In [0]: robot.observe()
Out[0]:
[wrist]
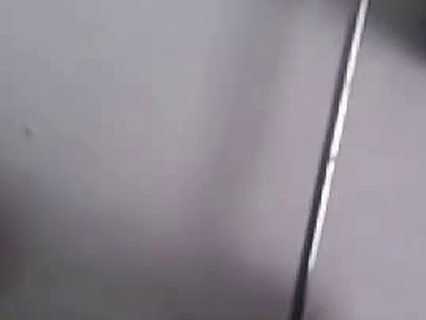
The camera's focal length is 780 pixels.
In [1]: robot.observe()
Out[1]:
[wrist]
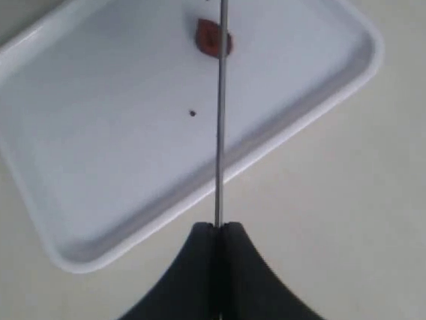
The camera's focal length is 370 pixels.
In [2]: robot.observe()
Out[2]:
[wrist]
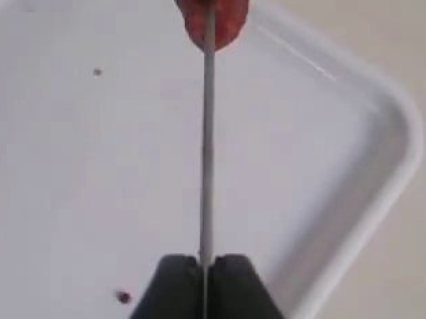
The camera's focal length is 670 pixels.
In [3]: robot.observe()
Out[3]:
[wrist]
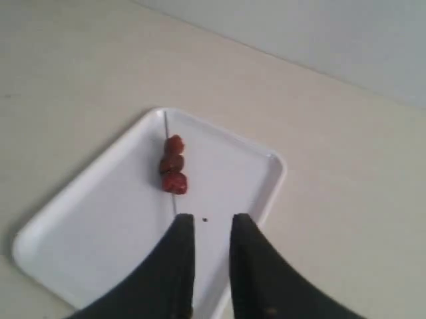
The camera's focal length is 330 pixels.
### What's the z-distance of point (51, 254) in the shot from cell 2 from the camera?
234 millimeters

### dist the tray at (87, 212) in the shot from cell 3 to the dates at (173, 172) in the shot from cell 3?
95 millimeters

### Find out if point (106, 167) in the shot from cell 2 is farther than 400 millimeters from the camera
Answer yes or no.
no

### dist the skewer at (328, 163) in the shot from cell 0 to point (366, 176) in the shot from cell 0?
6 millimeters

